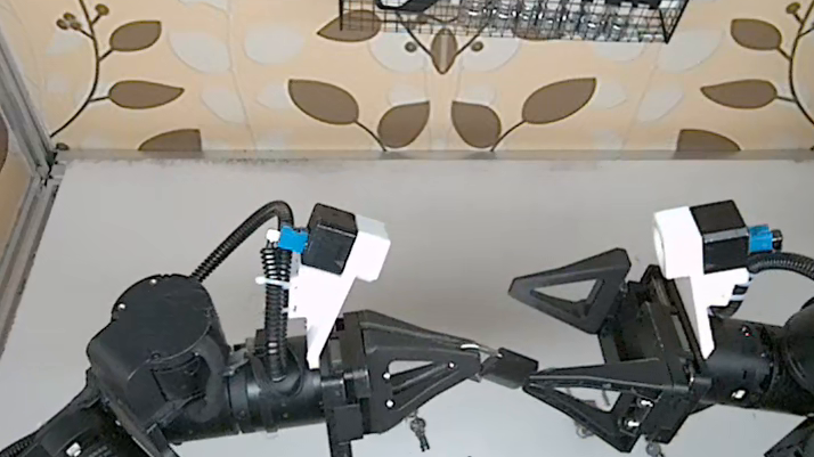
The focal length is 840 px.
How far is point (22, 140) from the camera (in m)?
1.22
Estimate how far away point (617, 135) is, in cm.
123.9
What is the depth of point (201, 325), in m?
0.45
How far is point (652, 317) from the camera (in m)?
0.51
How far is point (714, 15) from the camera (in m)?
1.07
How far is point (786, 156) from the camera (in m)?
1.24
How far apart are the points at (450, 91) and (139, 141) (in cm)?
47.6
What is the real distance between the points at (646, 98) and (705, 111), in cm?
8.7
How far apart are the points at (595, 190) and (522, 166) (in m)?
0.11
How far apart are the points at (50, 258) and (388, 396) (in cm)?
77.3
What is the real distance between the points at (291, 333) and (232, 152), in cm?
79.4
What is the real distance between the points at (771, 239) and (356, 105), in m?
0.80
